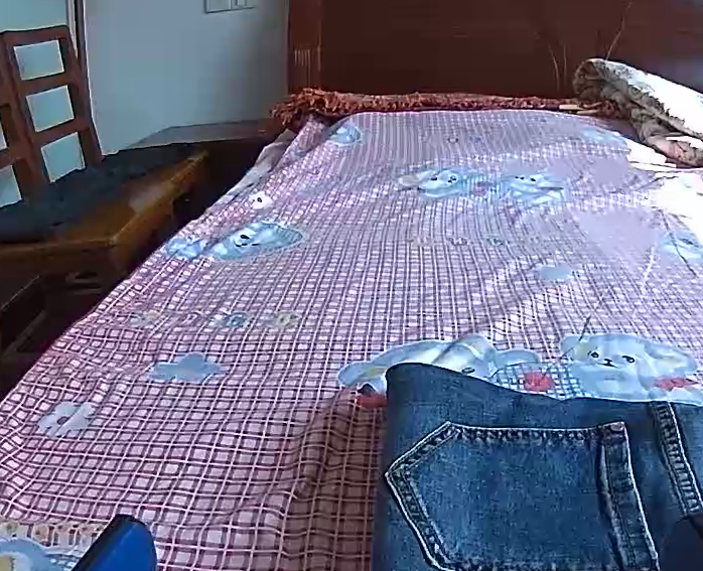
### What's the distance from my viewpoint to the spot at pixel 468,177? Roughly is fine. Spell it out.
One hundred four centimetres.

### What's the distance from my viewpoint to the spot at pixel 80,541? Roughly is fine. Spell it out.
Thirty-two centimetres.

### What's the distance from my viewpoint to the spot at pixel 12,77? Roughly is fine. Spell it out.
One hundred twenty-five centimetres.

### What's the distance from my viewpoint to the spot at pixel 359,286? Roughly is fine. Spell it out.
Sixty-five centimetres.

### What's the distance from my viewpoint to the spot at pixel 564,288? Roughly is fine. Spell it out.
Sixty-three centimetres.

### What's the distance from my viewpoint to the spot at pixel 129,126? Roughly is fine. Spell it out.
Two hundred nine centimetres.

